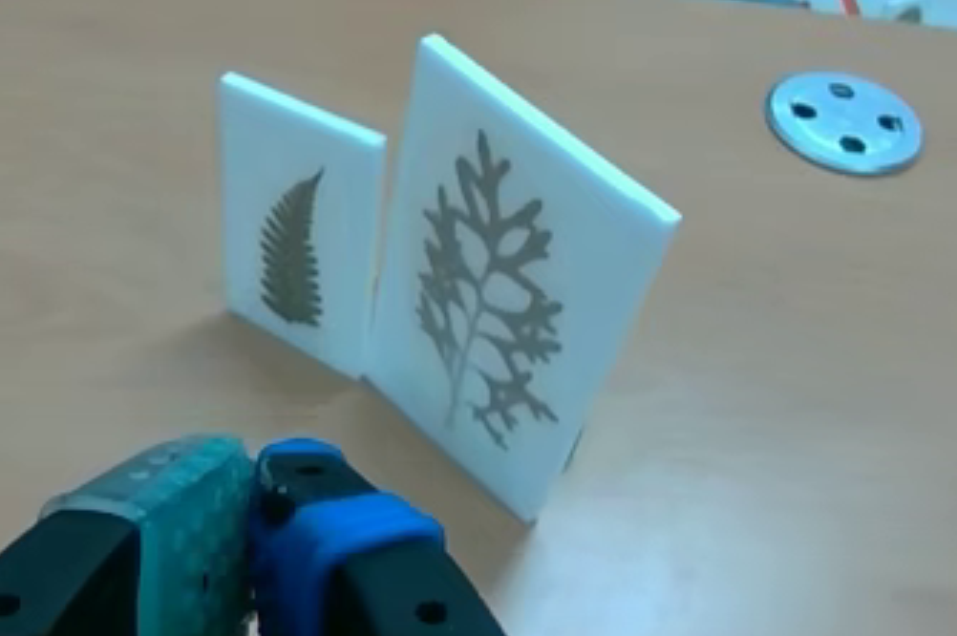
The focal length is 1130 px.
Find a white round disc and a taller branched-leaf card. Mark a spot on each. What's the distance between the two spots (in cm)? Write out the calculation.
White round disc: pixel (849, 118), depth ≈ 55.2 cm
Taller branched-leaf card: pixel (514, 276), depth ≈ 34.5 cm
Gap across the image ≈ 22.5 cm
Depth gap = 55.2 - 34.5 = 20.7 cm
Straight-line distance = √(gap across the image² + depth gap²) = √(22.5² + 20.7²) = 30.6 cm
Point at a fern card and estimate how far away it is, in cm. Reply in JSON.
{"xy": [305, 230], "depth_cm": 40.1}
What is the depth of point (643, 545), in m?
0.41
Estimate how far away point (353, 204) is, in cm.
38.1
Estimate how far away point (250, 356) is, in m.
0.45
